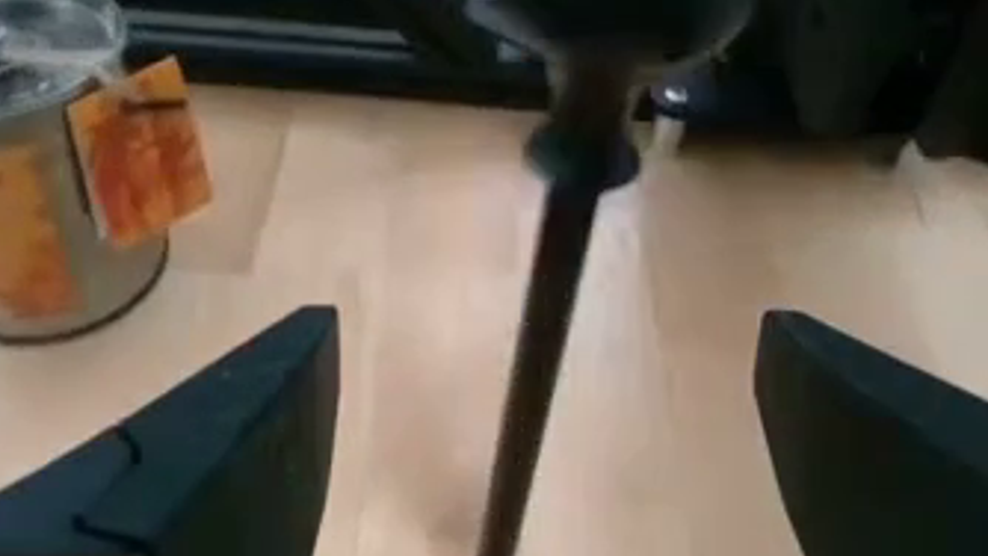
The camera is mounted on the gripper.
If the orange paper tag located at (134, 128) were shoved to the left across the picture, would it head toward the middle or the edge?
=> the edge
Which side should I shove the orange paper tag located at (134, 128) from, left or right, so it slides out of the frame across the more distant side edge?
=> left
